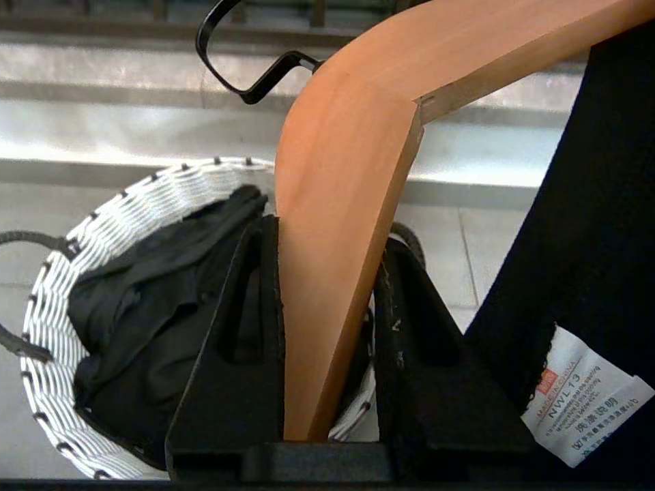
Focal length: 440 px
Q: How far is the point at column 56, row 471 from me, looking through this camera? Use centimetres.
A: approx. 60.0 centimetres
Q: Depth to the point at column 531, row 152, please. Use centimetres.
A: approx. 87.1 centimetres
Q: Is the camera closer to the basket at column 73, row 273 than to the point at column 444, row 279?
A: yep
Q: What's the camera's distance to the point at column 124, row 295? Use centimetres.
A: approx. 43.1 centimetres
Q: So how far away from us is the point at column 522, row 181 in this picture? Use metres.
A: approx. 0.925 metres
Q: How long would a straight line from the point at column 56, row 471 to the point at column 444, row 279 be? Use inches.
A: approx. 27.4 inches
